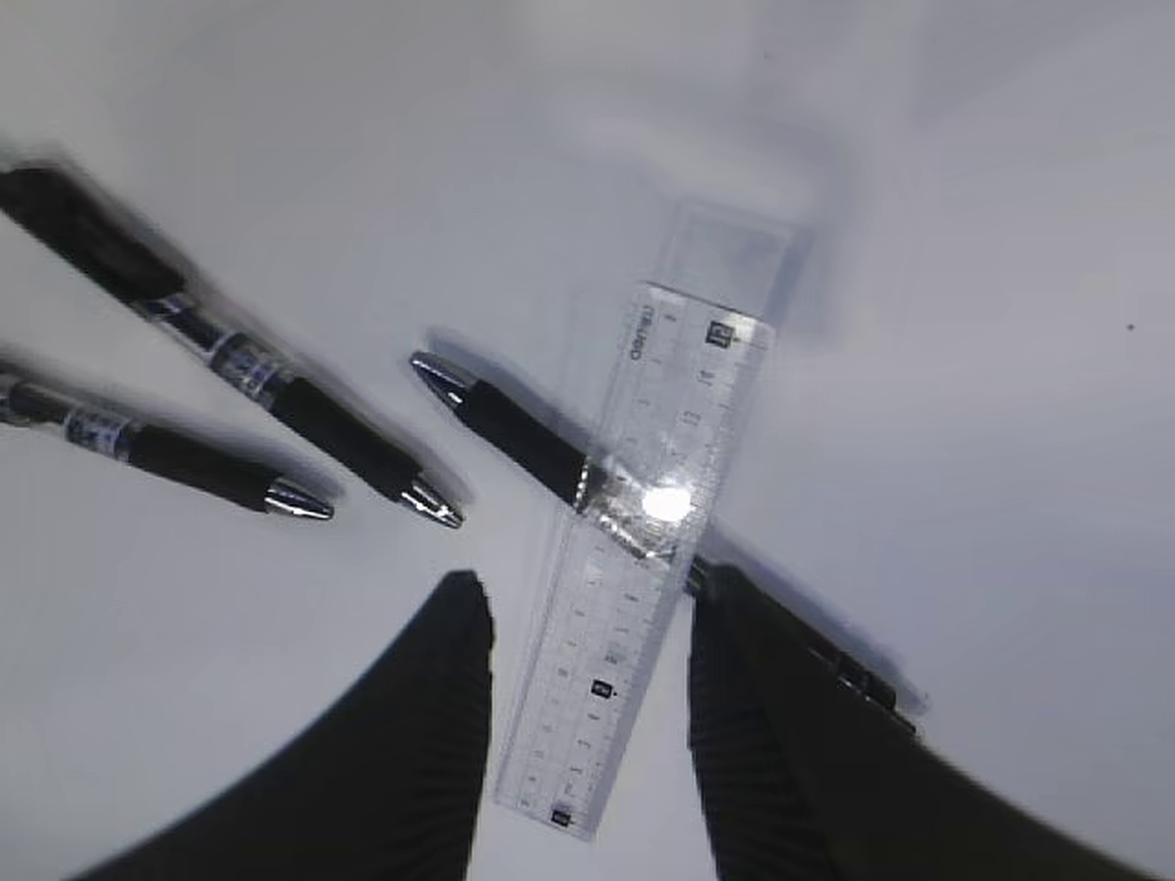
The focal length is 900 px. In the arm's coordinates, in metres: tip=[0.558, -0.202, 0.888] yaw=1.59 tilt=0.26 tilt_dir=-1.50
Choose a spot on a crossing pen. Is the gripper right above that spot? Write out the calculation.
Crossing pen: at (524, 432)
Going straight down, the gripper lands at: (667, 379)
Offset right in the picture ≈ -0.033 m
Offset up in the picture ≈ -0.020 m
Picture right, in the arm's axes = (cos(yaw), sin(yaw)) = (cos(1.59), sin(1.59)) = (-0.019, 1.000)
Picture up, in the arm's axes = (-sin(yaw), cos(yaw)) = (-1.000, -0.019)
Move = offset right × picture right + offset up × picture up = -0.033 × (-0.019, 1.000) + (-0.020) × (-1.000, -0.019) = (0.021, -0.033) m
Target = tip + move = (0.558, -0.202) + (0.021, -0.033) = (0.579, -0.235) m
Distance to move = √(0.021² + (-0.033)²) = 0.039 m
Lined up (within 0.02 m)? 0.039 ≥ 0.02, so no
